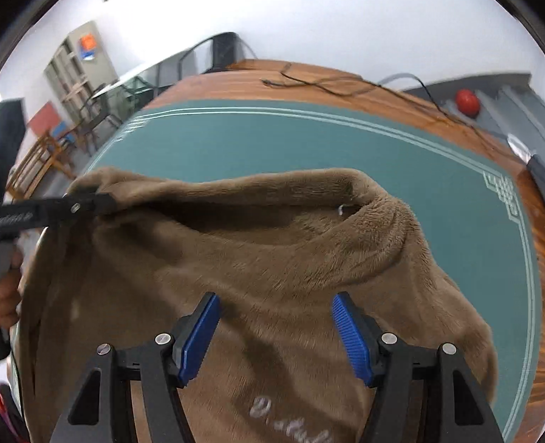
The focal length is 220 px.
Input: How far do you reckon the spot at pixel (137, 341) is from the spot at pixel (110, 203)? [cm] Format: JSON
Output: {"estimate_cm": 11.3}
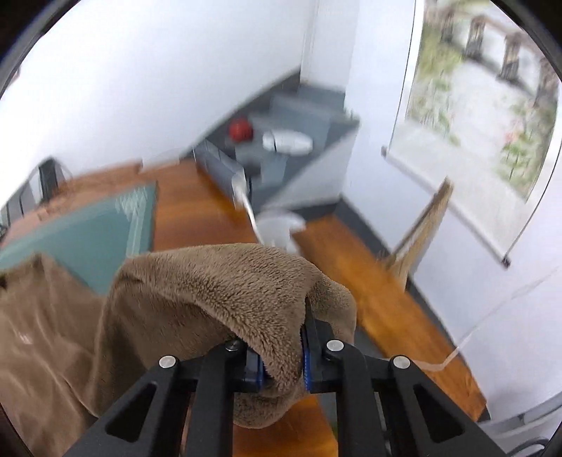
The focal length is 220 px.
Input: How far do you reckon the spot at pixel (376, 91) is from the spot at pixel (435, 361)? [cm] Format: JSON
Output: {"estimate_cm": 124.9}
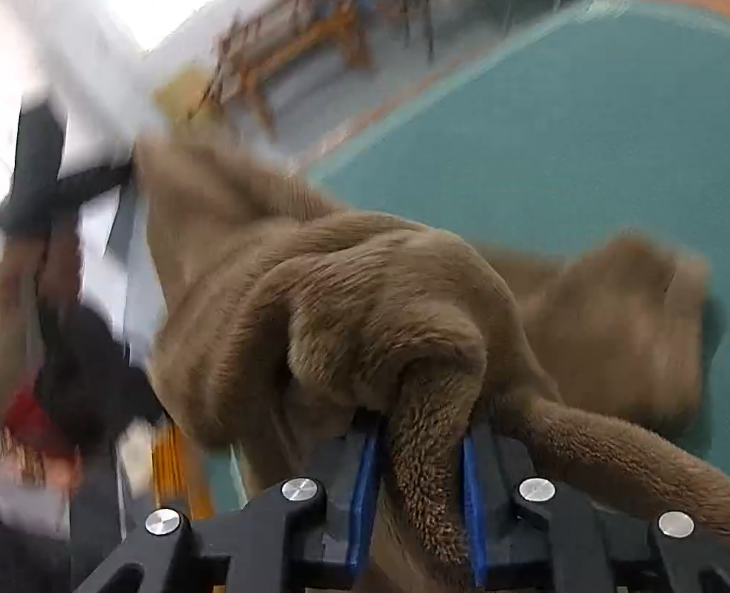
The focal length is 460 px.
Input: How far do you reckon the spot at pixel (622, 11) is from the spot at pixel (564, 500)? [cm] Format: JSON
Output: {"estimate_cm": 63.5}
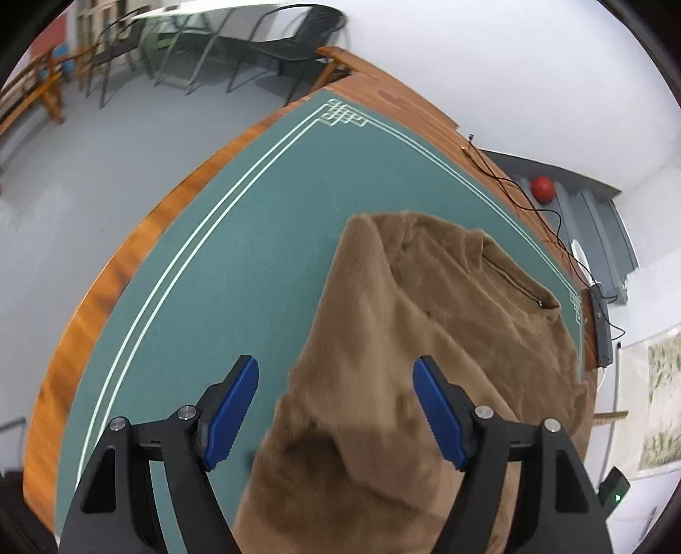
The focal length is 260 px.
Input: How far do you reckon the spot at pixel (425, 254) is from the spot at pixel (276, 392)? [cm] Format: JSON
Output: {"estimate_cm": 20.3}
